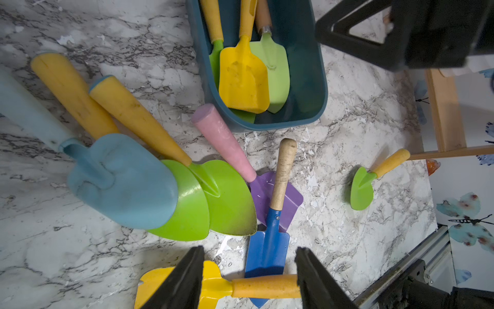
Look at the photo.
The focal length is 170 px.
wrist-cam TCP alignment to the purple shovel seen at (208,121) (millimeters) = left: 37, up: 44
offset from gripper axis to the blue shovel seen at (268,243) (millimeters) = right: 26, down: 114
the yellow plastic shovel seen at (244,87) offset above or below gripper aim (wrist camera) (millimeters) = up: 61
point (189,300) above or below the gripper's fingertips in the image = below
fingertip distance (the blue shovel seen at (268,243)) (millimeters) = 151
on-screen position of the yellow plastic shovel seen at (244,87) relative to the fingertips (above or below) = above
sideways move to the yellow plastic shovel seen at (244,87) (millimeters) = left: 6
